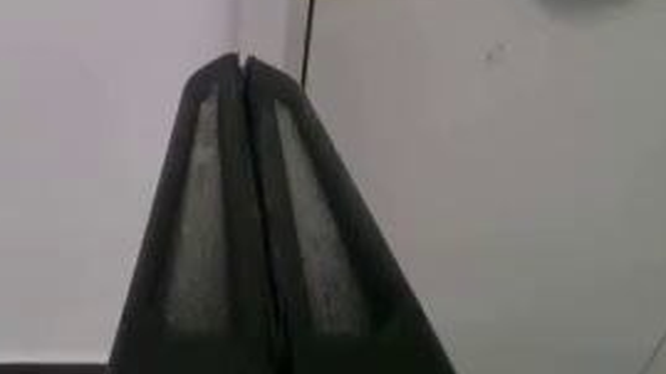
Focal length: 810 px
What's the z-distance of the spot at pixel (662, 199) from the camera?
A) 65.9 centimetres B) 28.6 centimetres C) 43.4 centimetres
C
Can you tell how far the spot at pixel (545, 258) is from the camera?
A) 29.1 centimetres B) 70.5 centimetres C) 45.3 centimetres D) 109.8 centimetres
C
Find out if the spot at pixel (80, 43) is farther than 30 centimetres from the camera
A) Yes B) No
A
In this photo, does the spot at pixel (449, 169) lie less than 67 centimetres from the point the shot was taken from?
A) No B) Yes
B
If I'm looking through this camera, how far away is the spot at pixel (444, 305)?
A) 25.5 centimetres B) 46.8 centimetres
B
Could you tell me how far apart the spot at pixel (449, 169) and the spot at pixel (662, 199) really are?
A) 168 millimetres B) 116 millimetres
B
